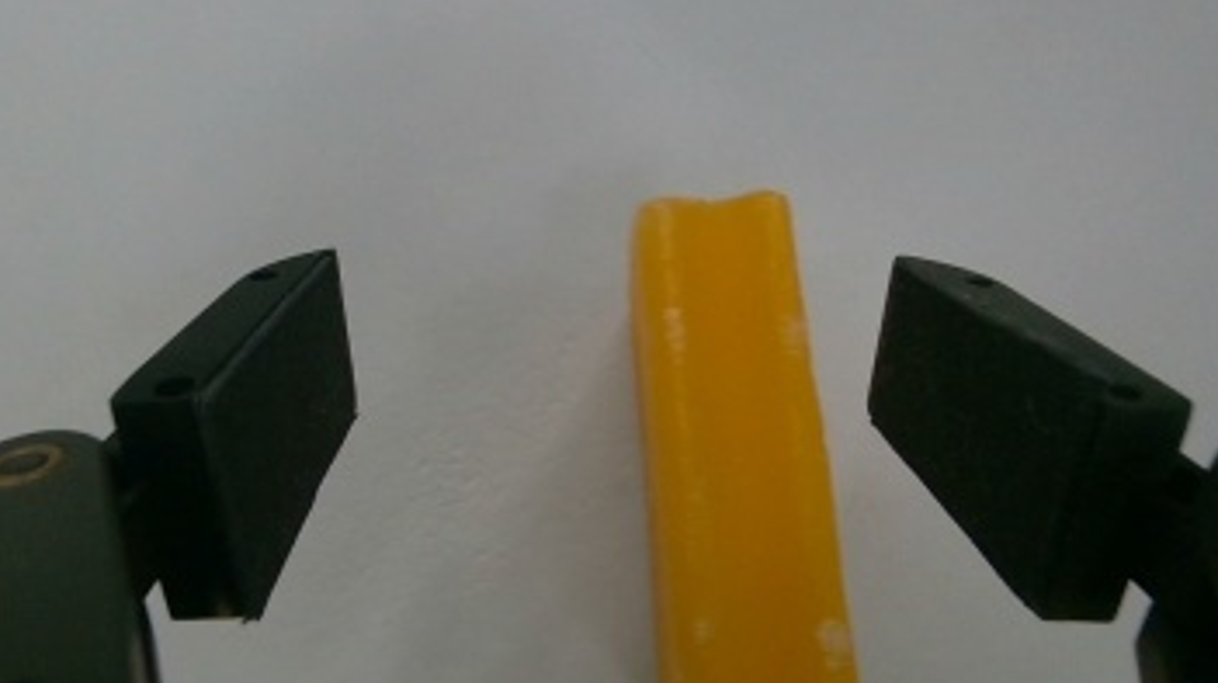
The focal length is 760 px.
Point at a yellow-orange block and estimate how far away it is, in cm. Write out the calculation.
Position in the image: (758, 674)
Opposite edges: (651, 475), (828, 462)
Size in the image = √((828 − 651)² + (475 − 462)²) = 177 px
Real size ≈ 2.9 cm
Distance = focal length × real size / size in the image = 760 × 2.9 / 177 = 12.5 cm
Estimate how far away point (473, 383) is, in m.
0.20
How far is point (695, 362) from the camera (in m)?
0.13
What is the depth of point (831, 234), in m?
0.21
